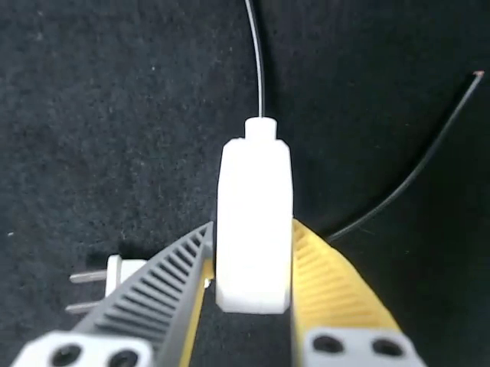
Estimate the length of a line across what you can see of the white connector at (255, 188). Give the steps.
True span ≈ 5.9 cm
Endpoints: (252, 313), (257, 118)
Span in pixels = √((257 - 252)² + (313 - 118)²) = 195 px
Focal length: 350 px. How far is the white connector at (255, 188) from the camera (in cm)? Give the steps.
Distance = focal length × true span / span in pixels = 350 × 5.9 / 195 = 10.6 cm
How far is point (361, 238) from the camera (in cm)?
14.5
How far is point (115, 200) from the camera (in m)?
0.137
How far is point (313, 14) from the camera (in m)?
0.117
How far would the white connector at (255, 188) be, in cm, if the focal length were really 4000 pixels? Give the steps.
Distance = focal length × true span / span in pixels = 4000 × 5.9 / 195 = 121.0 cm
